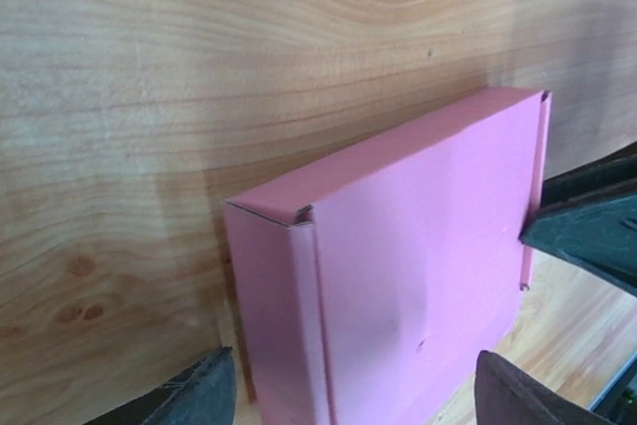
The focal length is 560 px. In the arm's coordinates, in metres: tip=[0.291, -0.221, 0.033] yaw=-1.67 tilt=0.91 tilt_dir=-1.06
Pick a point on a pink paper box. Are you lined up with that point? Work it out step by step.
Pink paper box: pixel (381, 258)
Going straight down, the gripper lands at: (353, 360)
Error right in the image ≈ 0.008 m
Error up in the image ≈ 0.027 m
Image right, in the arm's axes = (cos(yaw), sin(yaw)) = (cos(-1.67), sin(-1.67)) = (-0.099, -0.995)
Image up, in the arm's axes = (-sin(yaw), cos(yaw)) = (0.995, -0.099)
Move = error right × image right + error up × image up = 0.008 × (-0.099, -0.995) + 0.027 × (0.995, -0.099) = (0.026, -0.011) m
Target = tip + move = (0.291, -0.221) + (0.026, -0.011) = (0.317, -0.232) m
Length of the move = √(0.026² + (-0.011)²) = 0.028 m
Lined up (within 0.02 m)? 0.028 ≥ 0.02, so no
